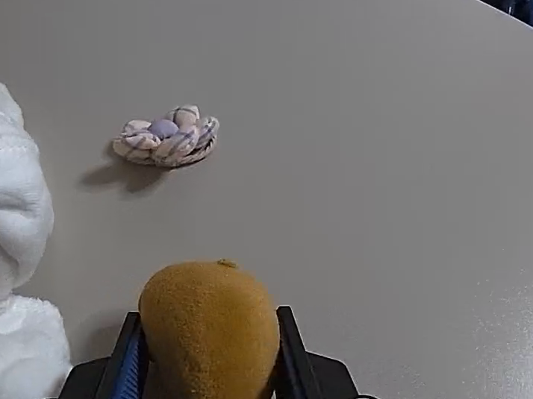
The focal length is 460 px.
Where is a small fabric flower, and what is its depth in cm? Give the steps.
Pixel: (168, 139)
Edge pixels: (115, 155), (219, 126)
Size in pixels = √((219 − 115)² + (155 − 126)²) = 108 px
True size ≈ 4.2 cm
Distance from the camera = focal length × true size ÷ size in pixels = 460 × 4.2 ÷ 108 = 17.9 cm
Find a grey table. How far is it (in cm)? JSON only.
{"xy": [396, 127], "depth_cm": 18.5}
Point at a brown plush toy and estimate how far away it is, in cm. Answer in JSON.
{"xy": [209, 359], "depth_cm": 9.8}
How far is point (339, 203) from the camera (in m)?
0.161
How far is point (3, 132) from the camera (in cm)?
10.4
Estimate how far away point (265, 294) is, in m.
0.105
